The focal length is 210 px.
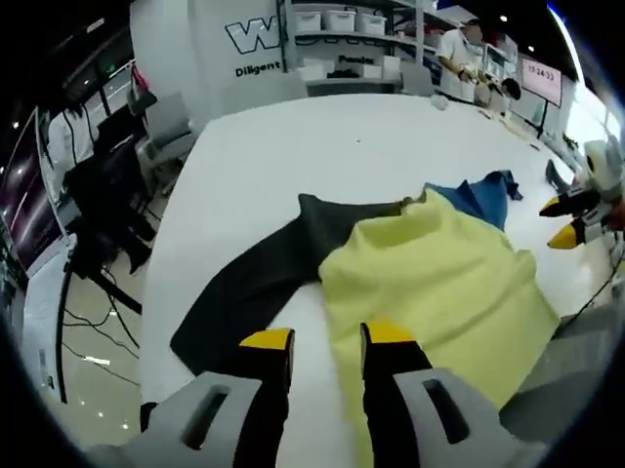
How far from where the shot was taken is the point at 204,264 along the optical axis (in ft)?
0.888

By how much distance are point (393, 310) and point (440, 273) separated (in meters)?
0.086

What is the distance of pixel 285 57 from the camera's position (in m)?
1.729

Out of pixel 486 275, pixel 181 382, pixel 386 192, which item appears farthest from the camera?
pixel 386 192

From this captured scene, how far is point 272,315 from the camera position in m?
0.220

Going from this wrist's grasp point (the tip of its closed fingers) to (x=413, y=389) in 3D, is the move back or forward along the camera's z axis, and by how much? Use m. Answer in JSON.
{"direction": "back", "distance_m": 0.074}

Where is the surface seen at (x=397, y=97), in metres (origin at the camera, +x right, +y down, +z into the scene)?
(0.444, -0.755, 0.893)

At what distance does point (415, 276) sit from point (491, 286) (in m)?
0.127

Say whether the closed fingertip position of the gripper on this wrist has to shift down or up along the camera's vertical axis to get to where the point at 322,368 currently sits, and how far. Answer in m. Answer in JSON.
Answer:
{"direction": "down", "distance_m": 0.085}

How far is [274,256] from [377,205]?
0.583 ft

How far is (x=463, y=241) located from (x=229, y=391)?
0.332m

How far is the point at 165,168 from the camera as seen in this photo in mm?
1671

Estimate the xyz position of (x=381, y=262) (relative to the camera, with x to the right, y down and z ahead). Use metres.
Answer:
(0.080, 0.036, 0.249)

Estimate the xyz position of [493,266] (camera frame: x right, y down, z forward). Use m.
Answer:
(0.266, 0.049, 0.225)

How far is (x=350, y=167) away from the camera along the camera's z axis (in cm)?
40.3

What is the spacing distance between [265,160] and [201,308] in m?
0.352

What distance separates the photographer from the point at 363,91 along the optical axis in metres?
2.215

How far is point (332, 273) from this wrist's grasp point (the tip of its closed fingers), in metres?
0.097

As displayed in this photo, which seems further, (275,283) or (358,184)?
(358,184)

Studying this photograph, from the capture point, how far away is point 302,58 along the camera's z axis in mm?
1597

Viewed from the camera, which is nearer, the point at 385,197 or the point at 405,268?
the point at 405,268

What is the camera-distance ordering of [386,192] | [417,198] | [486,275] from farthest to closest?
[386,192] → [417,198] → [486,275]

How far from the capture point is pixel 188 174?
0.459 m

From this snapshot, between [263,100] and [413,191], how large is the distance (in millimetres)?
937

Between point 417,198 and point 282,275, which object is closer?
point 282,275

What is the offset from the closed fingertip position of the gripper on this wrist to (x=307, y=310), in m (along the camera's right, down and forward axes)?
(-0.009, 0.035, 0.098)

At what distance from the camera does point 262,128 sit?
606mm
